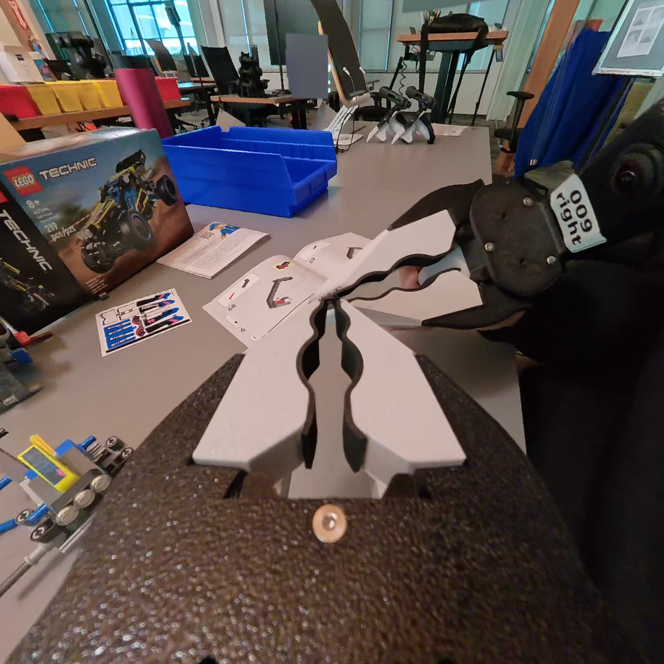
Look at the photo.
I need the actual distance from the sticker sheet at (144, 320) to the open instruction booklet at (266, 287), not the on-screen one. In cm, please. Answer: 13.7 cm
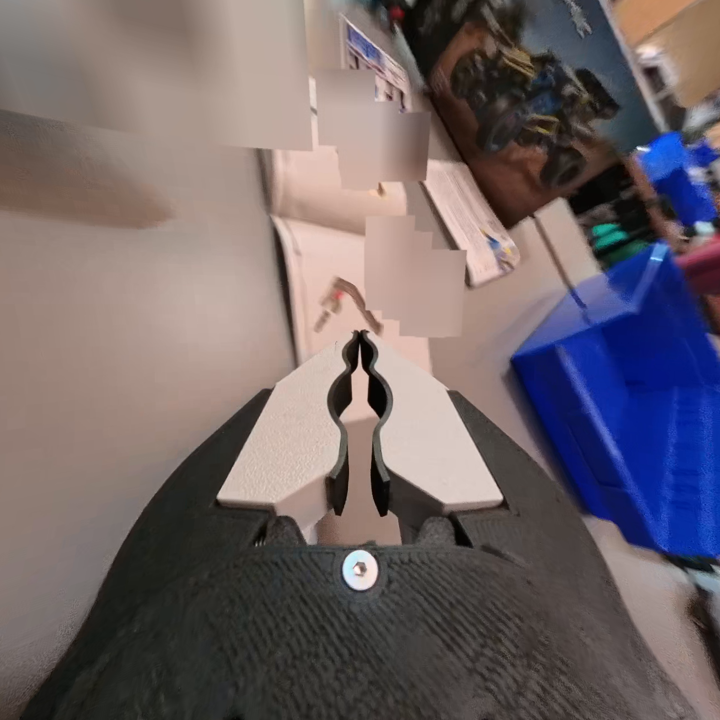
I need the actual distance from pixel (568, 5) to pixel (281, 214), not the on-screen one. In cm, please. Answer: 30.3 cm
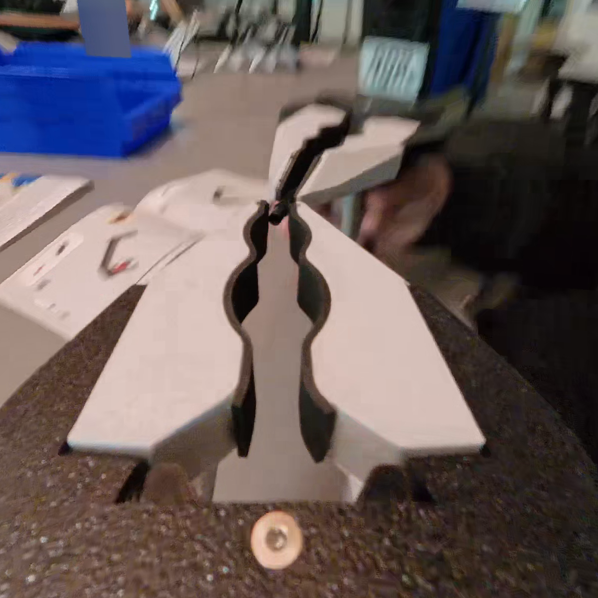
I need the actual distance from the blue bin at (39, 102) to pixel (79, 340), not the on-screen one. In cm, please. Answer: 50.4 cm
